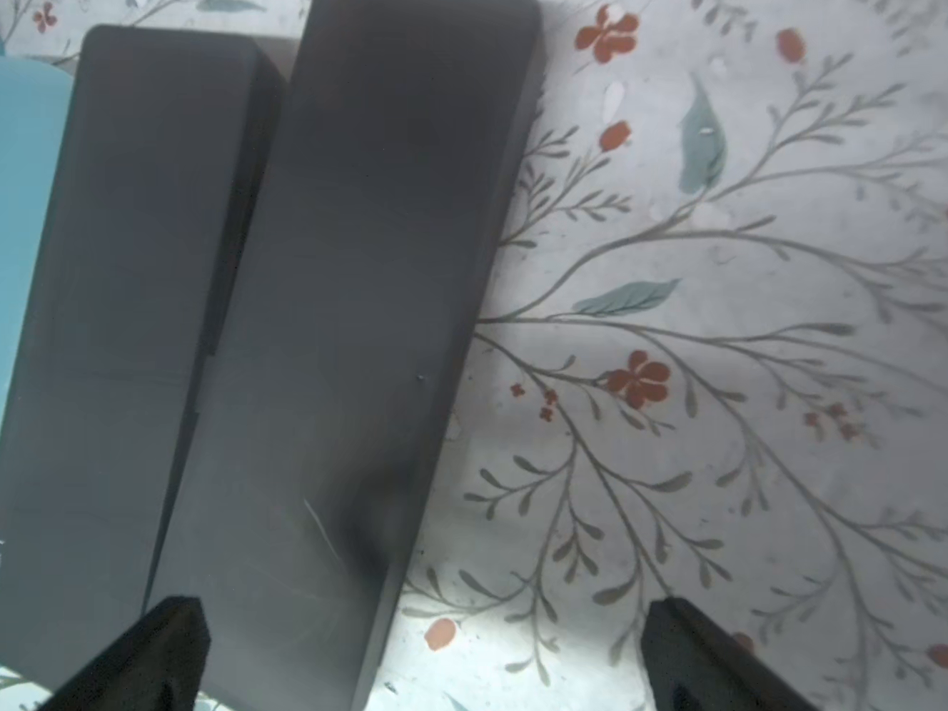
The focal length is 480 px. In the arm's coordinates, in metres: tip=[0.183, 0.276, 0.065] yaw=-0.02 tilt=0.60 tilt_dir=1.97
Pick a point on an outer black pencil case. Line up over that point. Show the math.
Outer black pencil case: pixel (360, 320)
Going straight down, the gripper lands at: (473, 551)
Error right in the image ≈ -0.027 m
Error up in the image ≈ 0.063 m
Image right, in the arm's axes = (cos(yaw), sin(yaw)) = (cos(-0.02), sin(-0.02)) = (1.000, -0.020)
Image up, in the arm's axes = (-sin(yaw), cos(yaw)) = (0.020, 1.000)
Move = error right · image right + error up · image up = -0.027 · (1.000, -0.020) + 0.063 · (0.020, 1.000) = (-0.026, 0.064) m
Goal = tip + move = (0.183, 0.276) + (-0.026, 0.064) = (0.157, 0.340) m
Distance to move = √((-0.026)² + 0.064²) = 0.069 m
Already lined up (within 0.02 m)? 0.069 ≥ 0.02, so no
